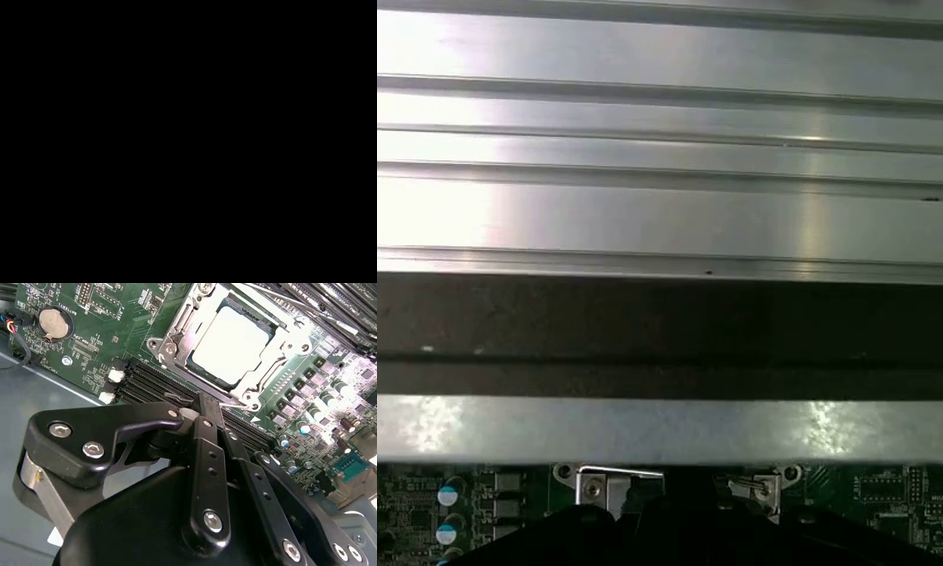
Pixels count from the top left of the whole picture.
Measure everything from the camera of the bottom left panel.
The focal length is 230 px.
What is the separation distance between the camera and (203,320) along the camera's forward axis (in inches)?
6.06

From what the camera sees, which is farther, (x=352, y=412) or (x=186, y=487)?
(x=352, y=412)

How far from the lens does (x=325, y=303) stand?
0.149 metres

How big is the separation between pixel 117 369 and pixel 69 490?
0.115 m

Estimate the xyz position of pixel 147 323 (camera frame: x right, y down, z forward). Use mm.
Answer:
(-28, -70, 163)

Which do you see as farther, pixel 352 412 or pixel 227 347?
pixel 352 412

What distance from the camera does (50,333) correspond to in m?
0.165

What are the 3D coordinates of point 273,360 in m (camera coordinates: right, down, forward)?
(0.061, -0.045, 0.166)

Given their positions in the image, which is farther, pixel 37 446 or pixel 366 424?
pixel 366 424

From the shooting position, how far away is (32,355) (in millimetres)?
178

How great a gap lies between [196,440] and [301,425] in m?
0.129

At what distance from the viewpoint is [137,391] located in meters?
0.187

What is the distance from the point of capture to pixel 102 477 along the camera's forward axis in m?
0.071

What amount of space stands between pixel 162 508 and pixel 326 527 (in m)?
0.062

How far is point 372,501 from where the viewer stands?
7.37 inches

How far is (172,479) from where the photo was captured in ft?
0.263

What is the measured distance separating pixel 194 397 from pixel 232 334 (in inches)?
2.23
